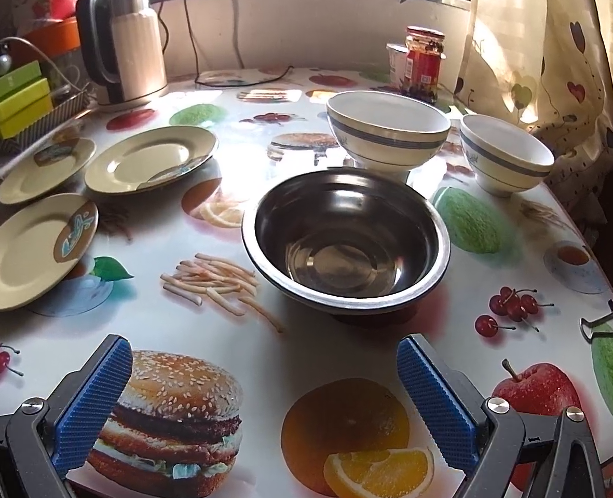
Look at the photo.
camera range to pixel (231, 162): 12.3 inches
pixel (260, 494) depth value: 4.5 inches
nearer the camera, pixel (122, 118) or pixel (301, 388): pixel (301, 388)
pixel (368, 125) depth (from camera): 8.6 inches
pixel (368, 125) distance from pixel (362, 128): 0.2 inches
